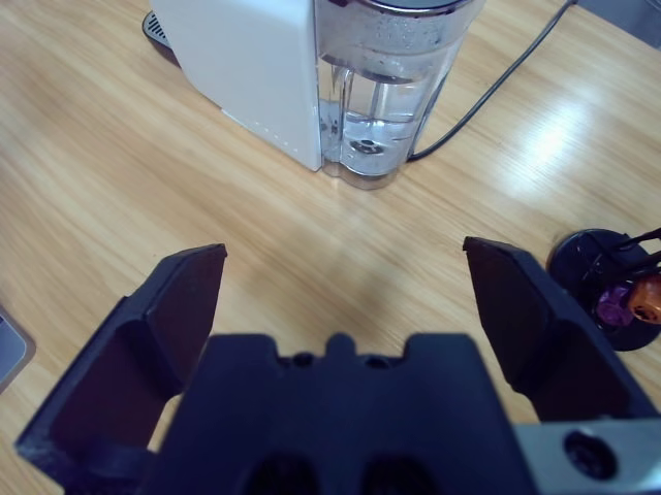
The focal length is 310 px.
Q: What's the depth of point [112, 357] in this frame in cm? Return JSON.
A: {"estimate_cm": 7}
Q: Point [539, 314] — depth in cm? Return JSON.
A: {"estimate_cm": 8}
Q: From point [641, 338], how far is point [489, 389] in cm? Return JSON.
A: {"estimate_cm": 32}
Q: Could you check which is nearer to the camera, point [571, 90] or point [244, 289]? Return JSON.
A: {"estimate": "point [244, 289]"}
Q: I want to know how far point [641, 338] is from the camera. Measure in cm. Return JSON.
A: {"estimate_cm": 25}
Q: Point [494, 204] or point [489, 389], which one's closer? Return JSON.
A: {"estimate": "point [489, 389]"}
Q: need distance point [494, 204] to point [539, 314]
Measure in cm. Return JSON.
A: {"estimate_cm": 25}
